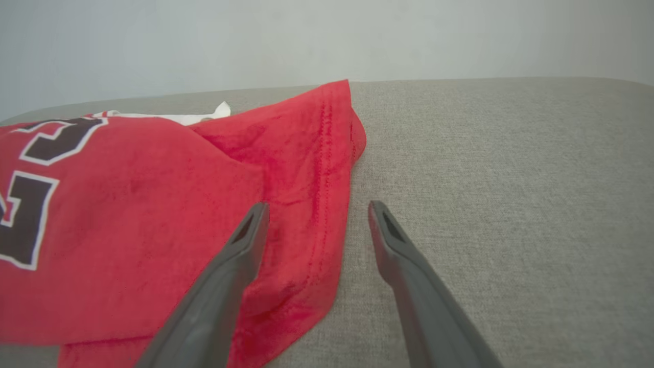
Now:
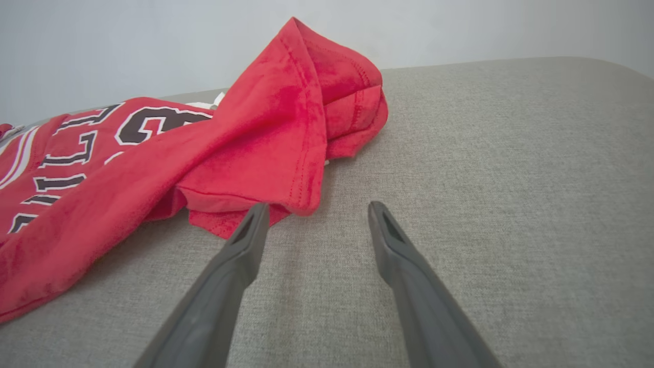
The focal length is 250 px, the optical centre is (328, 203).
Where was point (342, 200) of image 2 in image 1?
hidden
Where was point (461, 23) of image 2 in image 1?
[490, 30]
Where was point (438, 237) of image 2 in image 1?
[527, 347]
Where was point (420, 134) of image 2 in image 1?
[477, 178]
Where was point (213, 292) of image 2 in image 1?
on the gripper
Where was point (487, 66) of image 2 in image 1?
[533, 86]
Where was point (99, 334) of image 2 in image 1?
out of view
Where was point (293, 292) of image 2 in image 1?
out of view
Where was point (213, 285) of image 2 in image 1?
on the gripper
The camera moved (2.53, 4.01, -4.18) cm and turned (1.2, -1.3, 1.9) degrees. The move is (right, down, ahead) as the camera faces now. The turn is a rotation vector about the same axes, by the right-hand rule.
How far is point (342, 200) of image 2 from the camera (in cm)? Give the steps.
In image 1: hidden, so can't triangulate
Depth by eye ≈ 16.4 cm
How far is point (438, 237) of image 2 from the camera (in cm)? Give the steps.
In image 1: (527, 347)
Lens distortion: too large to triangulate
Depth by eye ≈ 13.8 cm
